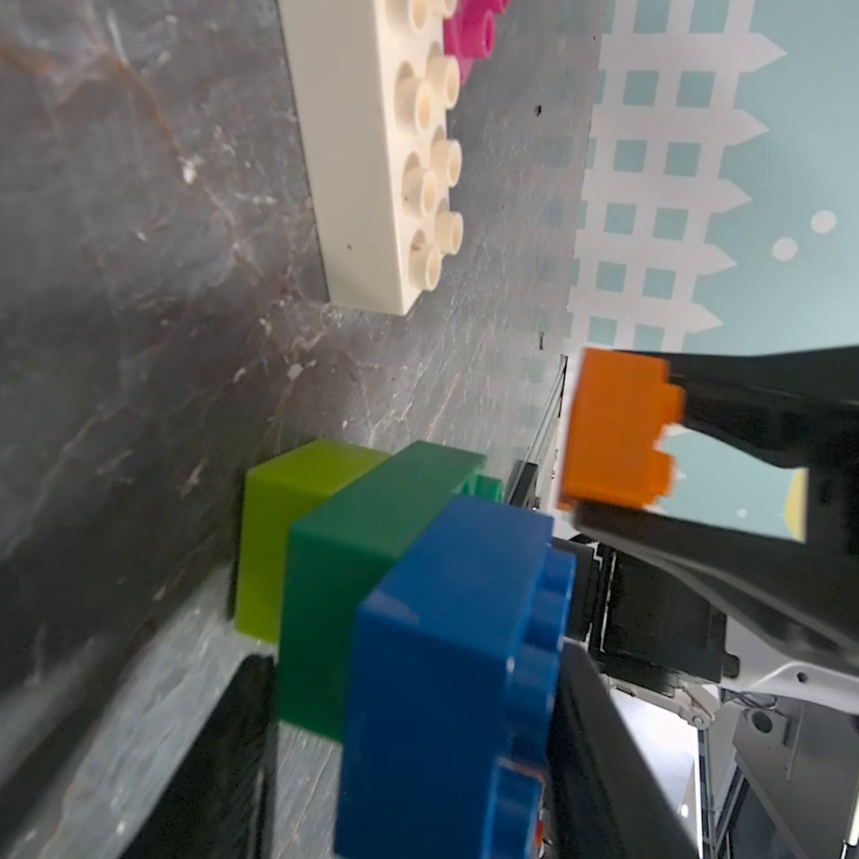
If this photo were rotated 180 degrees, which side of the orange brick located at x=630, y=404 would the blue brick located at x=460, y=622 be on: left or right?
right
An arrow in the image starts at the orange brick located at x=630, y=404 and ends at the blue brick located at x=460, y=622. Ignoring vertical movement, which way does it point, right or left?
left
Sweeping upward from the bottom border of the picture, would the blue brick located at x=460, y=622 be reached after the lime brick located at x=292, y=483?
no
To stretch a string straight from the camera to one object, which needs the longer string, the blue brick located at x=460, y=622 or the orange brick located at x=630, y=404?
the orange brick
